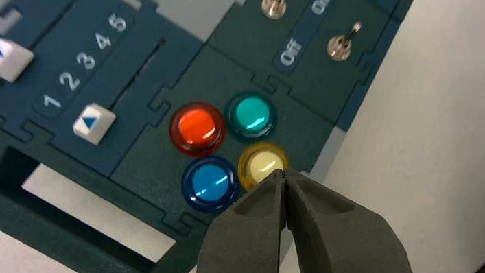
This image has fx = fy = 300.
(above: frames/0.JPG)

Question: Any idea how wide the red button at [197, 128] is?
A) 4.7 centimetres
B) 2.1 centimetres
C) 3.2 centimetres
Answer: C) 3.2 centimetres

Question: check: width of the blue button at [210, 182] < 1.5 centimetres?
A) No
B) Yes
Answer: A) No

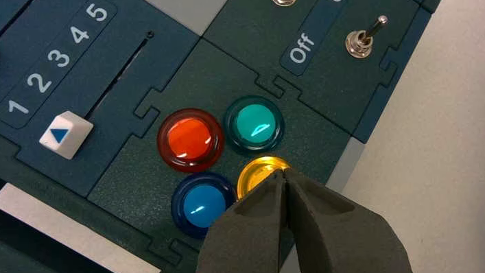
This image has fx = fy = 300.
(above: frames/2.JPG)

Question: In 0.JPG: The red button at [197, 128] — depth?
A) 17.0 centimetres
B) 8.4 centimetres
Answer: A) 17.0 centimetres

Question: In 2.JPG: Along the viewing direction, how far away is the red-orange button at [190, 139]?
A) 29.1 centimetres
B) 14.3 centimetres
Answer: B) 14.3 centimetres

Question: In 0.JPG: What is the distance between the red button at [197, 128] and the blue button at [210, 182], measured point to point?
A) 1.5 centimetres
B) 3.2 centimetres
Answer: B) 3.2 centimetres

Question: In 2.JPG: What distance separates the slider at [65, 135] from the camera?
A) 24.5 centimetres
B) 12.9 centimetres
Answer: B) 12.9 centimetres

